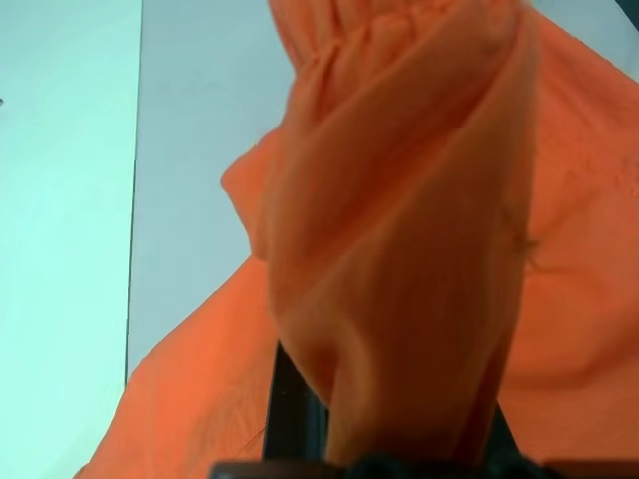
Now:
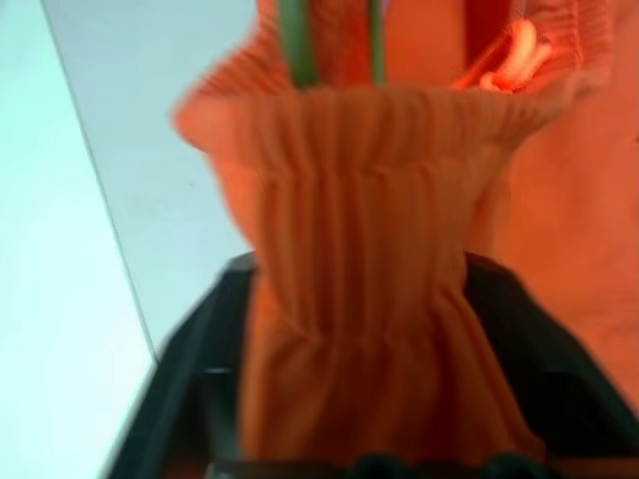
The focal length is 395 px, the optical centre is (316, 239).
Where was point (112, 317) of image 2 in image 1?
[110, 160]
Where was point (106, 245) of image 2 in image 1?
[125, 109]
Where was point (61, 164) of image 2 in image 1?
[112, 42]
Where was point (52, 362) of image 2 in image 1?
[47, 183]
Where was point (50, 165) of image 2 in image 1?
[102, 41]
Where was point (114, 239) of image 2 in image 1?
[134, 105]
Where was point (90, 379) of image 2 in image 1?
[74, 201]
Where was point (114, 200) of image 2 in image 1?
[145, 78]
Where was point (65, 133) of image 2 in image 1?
[124, 21]
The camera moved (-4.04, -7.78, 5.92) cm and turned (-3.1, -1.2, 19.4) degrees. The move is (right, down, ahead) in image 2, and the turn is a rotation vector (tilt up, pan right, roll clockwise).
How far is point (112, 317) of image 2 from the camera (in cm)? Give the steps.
Match in image 1: (110, 160)
Lens distortion: small
With the camera's turn undone = (110, 160) rotated by (3.1, 1.2, -19.4) degrees = (101, 211)
Shift in y = 211 - 317 = -106 px
Pixels from centre = 211 - 239 = -28 px
Depth = (focal length · move down - pixels from centre · move ahead) / shift = (395 · (-7.78) - (-28) · 5.92) / (-106) = (-3073.1 - (-165.76)) / (-106) = -2907.34 / (-106) = 27.4 cm
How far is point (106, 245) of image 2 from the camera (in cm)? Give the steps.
Match in image 1: (125, 109)
Lens distortion: small
With the camera's turn undone = (125, 109) rotated by (3.1, 1.2, -19.4) degrees = (96, 157)
Shift in y = 157 - 245 = -88 px
Pixels from centre = 157 - 239 = -82 px
Depth = (focal length · move down - pixels from centre · move ahead) / shift = (395 · (-7.78) - (-82) · 5.92) / (-88) = (-3073.1 - (-485.44)) / (-88) = -2587.66 / (-88) = 29.4 cm
